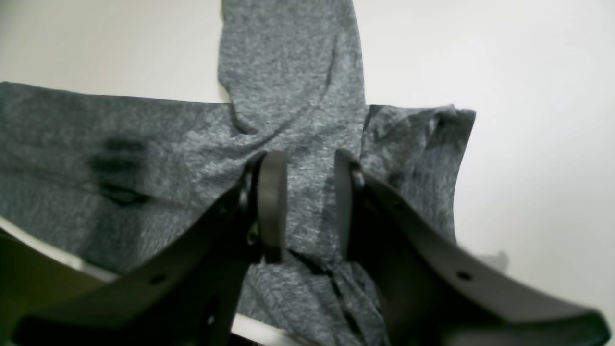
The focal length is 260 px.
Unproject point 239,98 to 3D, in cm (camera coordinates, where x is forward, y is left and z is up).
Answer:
(27.9, 7.3, 7.9)

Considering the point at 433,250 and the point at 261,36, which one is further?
the point at 261,36

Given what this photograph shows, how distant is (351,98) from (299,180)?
0.324 ft

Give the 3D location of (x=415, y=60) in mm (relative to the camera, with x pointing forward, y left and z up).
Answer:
(262, -107, 112)

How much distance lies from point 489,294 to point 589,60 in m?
0.323

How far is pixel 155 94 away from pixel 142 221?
14.1 centimetres

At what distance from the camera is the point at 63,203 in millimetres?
278

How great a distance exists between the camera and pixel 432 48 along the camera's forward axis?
26.1 cm

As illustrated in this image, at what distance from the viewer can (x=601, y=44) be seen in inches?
9.40

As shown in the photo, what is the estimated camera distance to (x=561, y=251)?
0.715 feet

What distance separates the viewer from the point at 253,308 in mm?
236

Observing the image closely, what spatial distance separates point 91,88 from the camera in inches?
12.04

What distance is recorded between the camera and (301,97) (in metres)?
0.273

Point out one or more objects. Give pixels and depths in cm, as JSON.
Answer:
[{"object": "sleeve", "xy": [288, 71], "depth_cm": 28.0}]

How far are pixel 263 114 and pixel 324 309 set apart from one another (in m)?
0.195

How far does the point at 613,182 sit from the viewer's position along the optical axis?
22.2 cm
